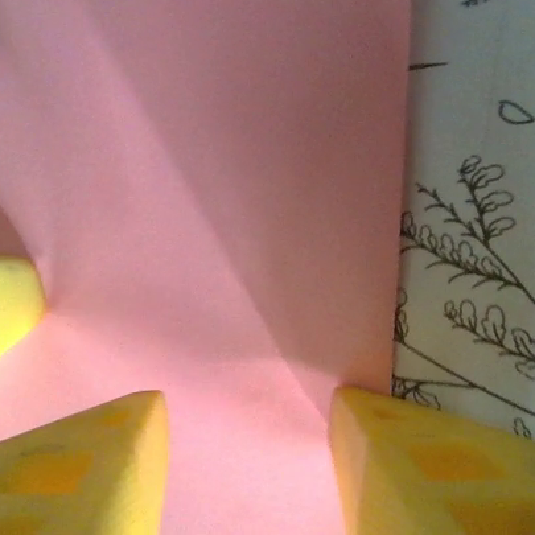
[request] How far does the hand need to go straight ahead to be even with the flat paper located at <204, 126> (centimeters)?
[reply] Still 2.2 centimeters.
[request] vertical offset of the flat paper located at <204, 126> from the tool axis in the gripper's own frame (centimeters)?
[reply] You'd move 4.7 centimeters up.
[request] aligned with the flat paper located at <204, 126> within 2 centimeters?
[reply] no
